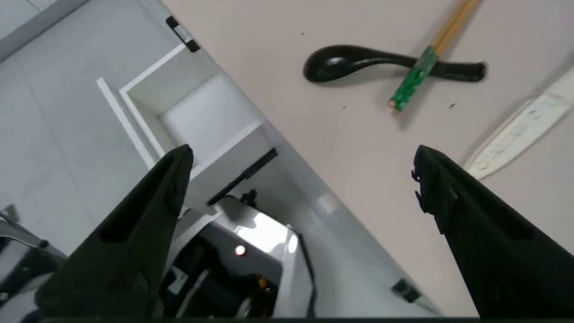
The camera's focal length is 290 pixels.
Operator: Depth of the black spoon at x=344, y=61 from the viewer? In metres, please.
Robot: 0.270 metres from the camera.
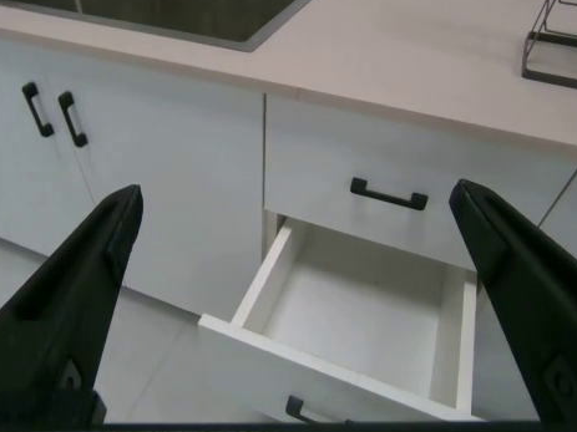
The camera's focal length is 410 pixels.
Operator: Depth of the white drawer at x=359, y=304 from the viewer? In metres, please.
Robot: 0.737 metres from the camera.
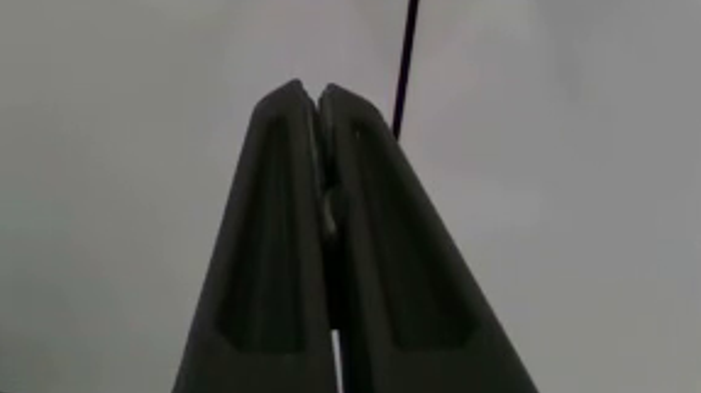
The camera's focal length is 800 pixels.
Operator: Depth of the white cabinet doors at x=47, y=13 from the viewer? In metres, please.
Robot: 0.353 metres from the camera.
